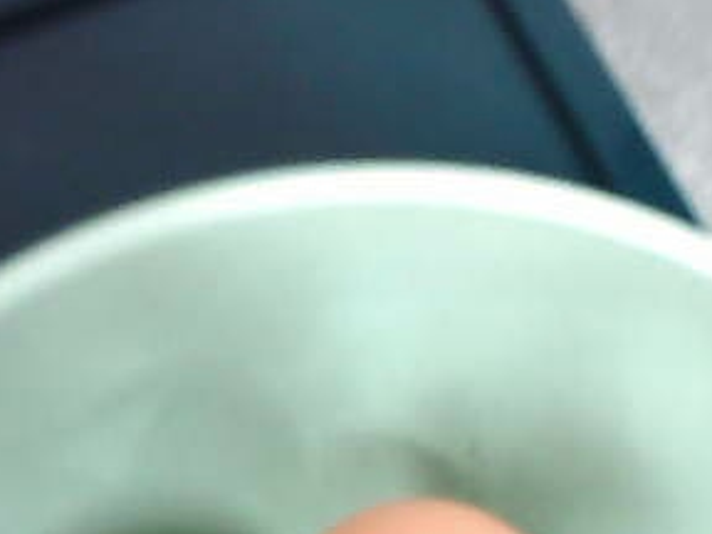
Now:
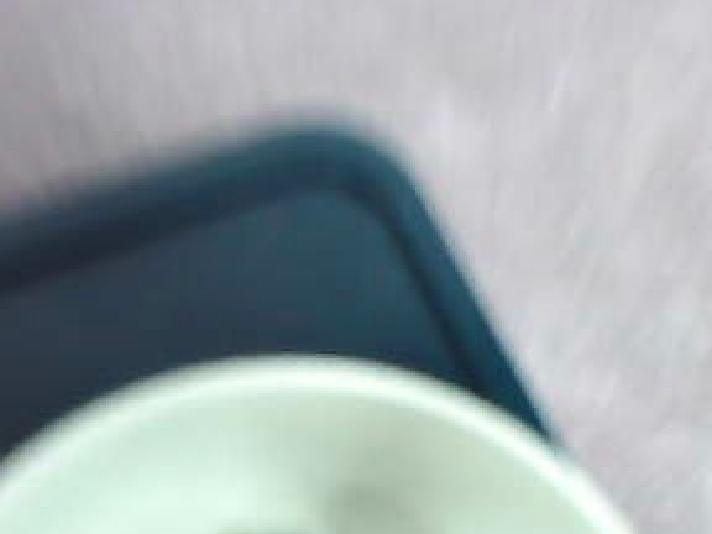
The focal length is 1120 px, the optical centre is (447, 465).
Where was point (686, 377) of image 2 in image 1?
out of view
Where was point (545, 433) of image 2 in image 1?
out of view
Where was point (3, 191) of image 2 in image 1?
out of view
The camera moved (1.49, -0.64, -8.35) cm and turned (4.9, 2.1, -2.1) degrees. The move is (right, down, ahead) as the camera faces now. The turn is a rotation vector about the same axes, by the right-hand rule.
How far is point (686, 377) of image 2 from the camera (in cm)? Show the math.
Same point in image 1: out of view, so can't triangulate
Depth ≈ 28.8 cm
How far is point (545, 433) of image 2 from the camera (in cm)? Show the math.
Same point in image 1: out of view, so can't triangulate
Depth ≈ 26.7 cm
